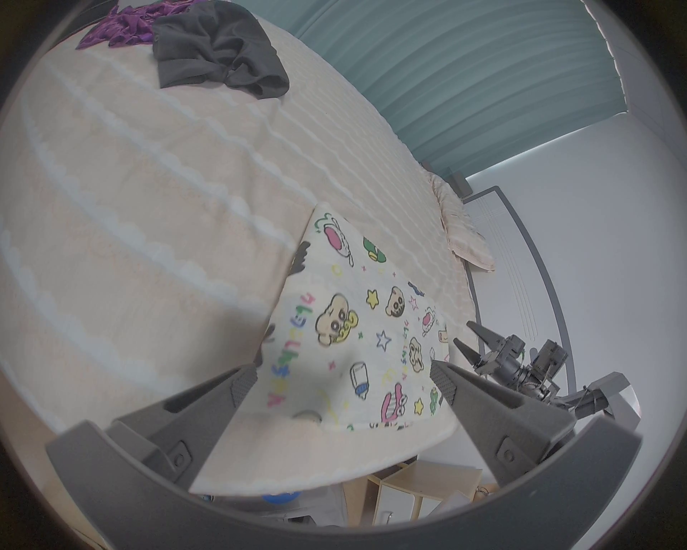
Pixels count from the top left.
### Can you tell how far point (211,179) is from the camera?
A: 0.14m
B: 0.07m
A: 0.14m

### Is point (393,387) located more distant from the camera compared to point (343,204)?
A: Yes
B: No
B: No

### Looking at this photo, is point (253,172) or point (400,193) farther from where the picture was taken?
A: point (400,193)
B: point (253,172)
A: point (400,193)

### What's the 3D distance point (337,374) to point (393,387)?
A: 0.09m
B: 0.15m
A: 0.09m

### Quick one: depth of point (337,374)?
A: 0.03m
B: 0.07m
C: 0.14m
C: 0.14m

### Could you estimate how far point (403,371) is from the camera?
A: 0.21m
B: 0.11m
A: 0.21m

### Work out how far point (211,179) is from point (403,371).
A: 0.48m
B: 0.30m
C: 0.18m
B: 0.30m

